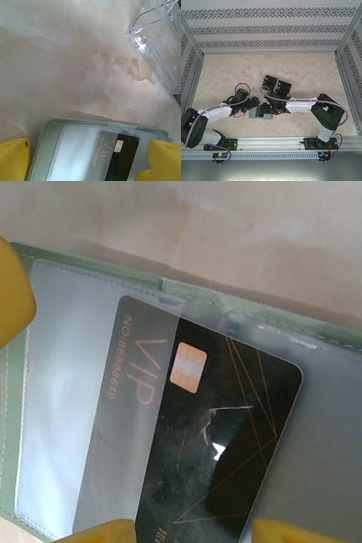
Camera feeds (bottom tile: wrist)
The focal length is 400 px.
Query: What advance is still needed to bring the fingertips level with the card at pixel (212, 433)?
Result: Approx. 0.021 m
